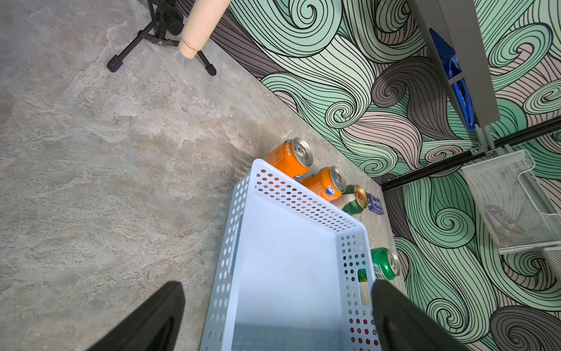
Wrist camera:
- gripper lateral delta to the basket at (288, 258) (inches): 0.9 to the right
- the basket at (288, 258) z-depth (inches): 15.0
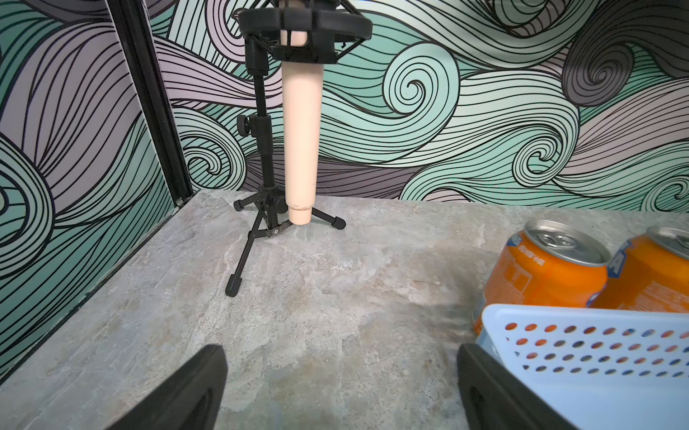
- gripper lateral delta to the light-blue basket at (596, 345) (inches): 7.8 to the right
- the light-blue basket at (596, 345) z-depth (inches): 7.3
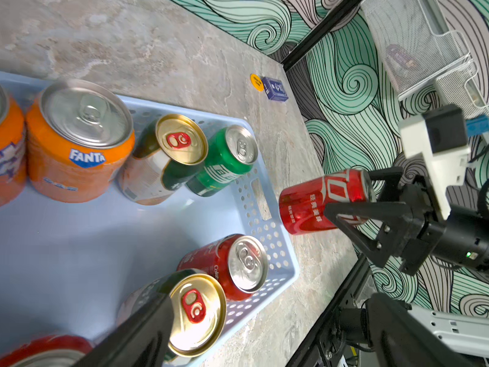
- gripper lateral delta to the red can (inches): 2.2 to the right
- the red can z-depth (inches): 9.8
